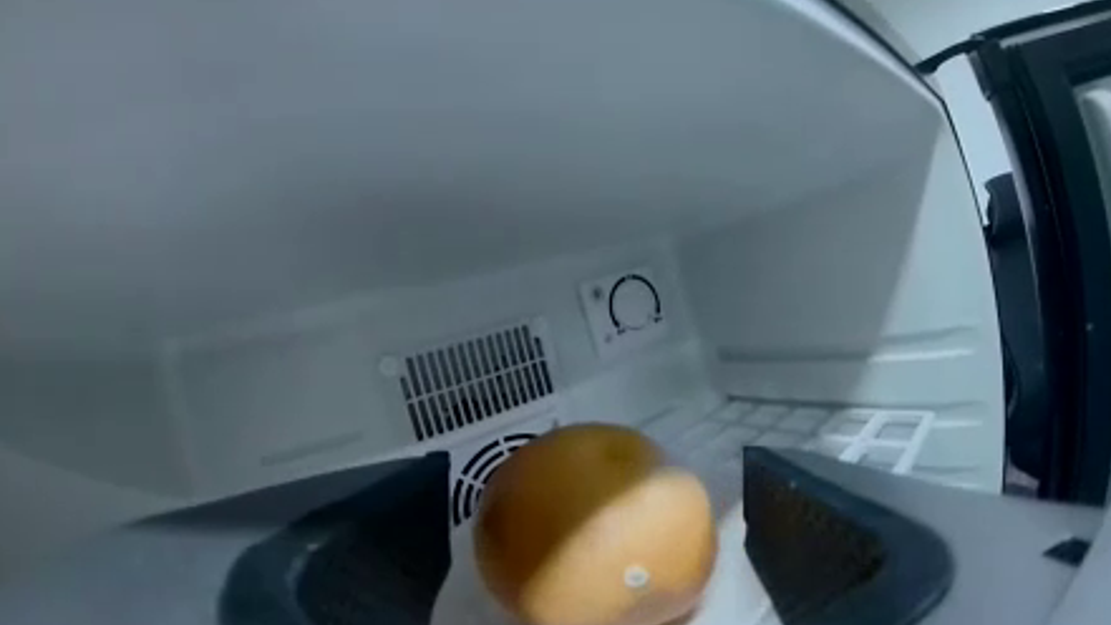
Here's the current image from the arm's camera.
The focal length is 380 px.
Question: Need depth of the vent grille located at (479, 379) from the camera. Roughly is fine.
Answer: roughly 0.22 meters

